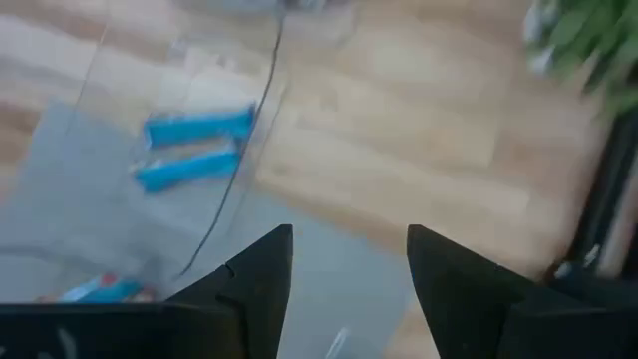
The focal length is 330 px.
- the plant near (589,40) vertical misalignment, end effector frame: 7.1 centimeters up.
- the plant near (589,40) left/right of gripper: Right.
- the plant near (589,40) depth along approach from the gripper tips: 18.7 centimeters.
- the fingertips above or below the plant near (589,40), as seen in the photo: Below.
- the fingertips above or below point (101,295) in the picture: Above.
